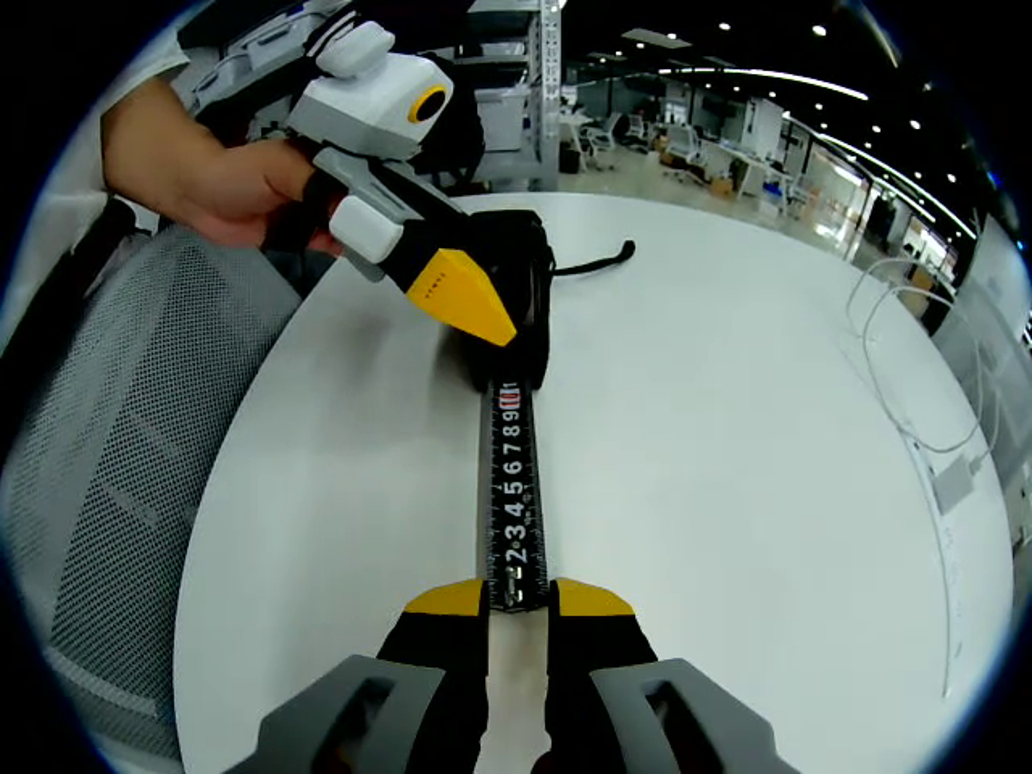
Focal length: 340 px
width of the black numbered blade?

I'd estimate 2.0 centimeters.

